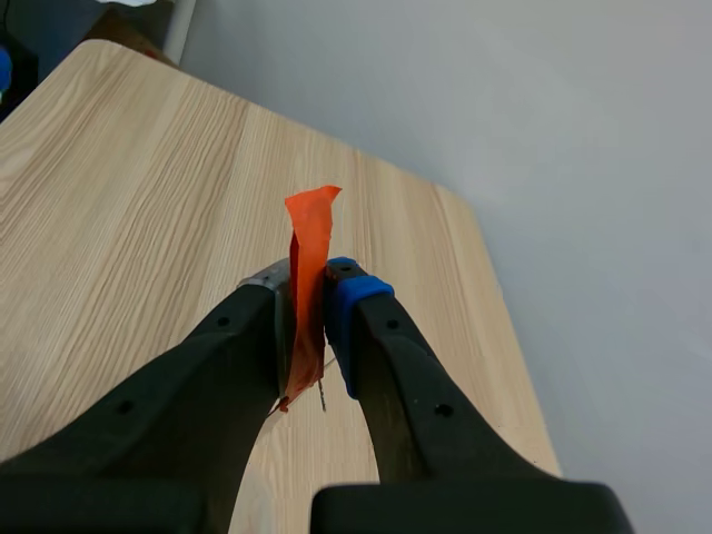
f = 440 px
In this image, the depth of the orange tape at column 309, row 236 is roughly 11.2 cm.
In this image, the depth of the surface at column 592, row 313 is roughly 73.2 cm.
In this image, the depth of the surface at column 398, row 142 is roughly 74.9 cm.
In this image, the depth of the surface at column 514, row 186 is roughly 69.7 cm.
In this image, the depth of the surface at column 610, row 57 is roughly 56.1 cm.
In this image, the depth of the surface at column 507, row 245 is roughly 74.8 cm.
